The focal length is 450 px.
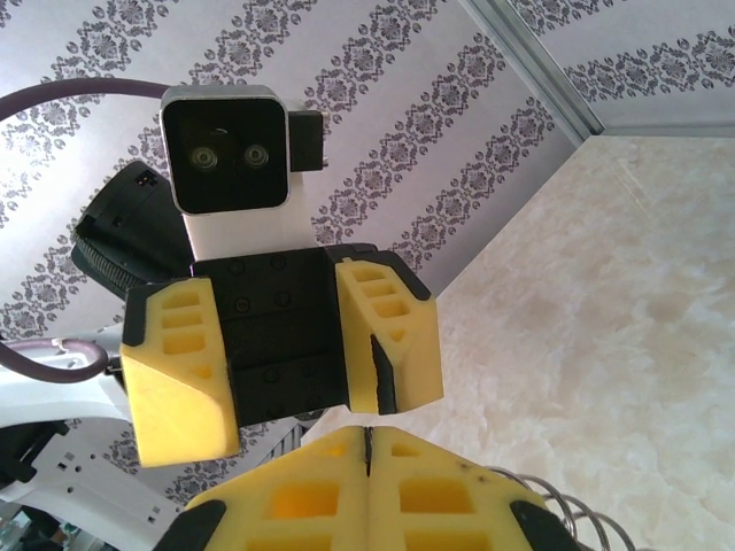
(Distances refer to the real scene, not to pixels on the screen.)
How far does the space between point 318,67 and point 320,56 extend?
0.015 m

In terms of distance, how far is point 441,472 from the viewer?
7.2cm

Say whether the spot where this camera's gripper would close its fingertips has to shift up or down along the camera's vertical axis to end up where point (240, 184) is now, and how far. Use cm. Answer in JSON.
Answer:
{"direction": "up", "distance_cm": 7.2}

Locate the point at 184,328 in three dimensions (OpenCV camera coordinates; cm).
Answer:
(-5.2, 1.4, 12.8)

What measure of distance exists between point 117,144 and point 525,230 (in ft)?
2.030

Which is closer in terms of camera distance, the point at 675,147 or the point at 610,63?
the point at 675,147

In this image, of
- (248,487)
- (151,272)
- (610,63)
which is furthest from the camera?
(610,63)

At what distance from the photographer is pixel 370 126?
27.99 inches

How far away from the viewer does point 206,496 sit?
6.6 centimetres

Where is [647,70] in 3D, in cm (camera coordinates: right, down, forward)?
(34.7, -26.1, 55.5)

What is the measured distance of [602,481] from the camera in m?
0.353

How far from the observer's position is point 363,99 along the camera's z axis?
0.697 metres

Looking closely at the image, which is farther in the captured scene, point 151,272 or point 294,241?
point 151,272

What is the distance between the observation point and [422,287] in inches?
6.10

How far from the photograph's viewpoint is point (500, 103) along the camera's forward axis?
731mm

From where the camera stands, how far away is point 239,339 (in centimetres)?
17.8

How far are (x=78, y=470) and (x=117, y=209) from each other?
0.332 meters

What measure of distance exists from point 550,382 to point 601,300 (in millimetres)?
105

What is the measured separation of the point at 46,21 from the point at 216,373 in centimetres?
72.8

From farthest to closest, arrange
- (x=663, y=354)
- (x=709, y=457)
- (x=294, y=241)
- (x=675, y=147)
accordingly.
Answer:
(x=675, y=147) → (x=663, y=354) → (x=709, y=457) → (x=294, y=241)

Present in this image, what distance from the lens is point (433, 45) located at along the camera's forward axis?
2.257 ft

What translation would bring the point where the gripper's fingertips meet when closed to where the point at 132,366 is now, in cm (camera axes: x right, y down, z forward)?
(-5.9, -1.4, 1.9)

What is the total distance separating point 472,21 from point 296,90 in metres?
0.289

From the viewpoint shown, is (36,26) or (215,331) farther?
(36,26)

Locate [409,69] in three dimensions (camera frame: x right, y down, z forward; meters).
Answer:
(0.064, -0.325, 0.694)

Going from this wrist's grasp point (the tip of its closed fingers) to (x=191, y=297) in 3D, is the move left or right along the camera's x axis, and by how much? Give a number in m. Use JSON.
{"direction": "left", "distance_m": 0.058}

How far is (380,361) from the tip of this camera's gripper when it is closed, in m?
0.036
